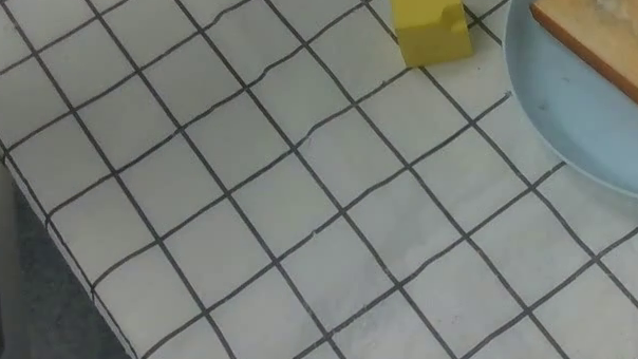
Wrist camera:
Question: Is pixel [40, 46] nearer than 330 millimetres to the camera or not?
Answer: Nope

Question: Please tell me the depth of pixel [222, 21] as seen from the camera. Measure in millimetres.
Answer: That's 546 millimetres.

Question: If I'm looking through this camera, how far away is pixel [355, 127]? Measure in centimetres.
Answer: 49.2 centimetres or so.

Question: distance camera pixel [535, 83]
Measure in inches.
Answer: 18.7 inches.

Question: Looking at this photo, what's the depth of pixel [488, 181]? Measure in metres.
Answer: Somewhere near 0.459 metres.

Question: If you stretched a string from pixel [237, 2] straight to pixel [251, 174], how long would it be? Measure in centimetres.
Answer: Roughly 11.1 centimetres.

